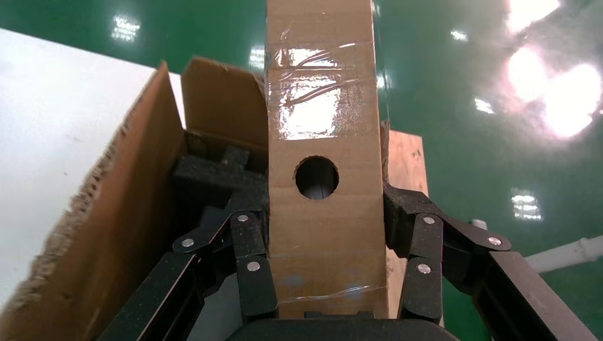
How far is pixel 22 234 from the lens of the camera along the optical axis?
44.3 cm

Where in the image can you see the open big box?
(135, 191)

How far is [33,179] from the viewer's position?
47.8 cm

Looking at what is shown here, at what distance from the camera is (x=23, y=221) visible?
0.45m
